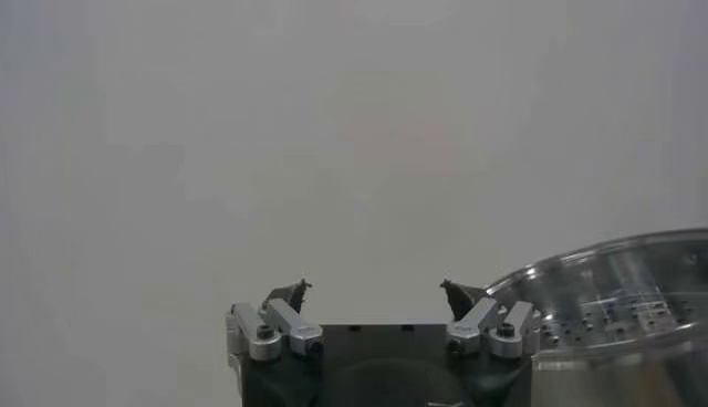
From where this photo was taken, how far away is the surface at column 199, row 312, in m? 0.56m
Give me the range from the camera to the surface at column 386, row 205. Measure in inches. 23in
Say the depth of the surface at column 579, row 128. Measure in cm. 65cm
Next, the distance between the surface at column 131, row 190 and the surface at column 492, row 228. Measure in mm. 591mm
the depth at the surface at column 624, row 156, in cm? 66cm
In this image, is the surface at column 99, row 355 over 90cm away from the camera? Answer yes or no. no
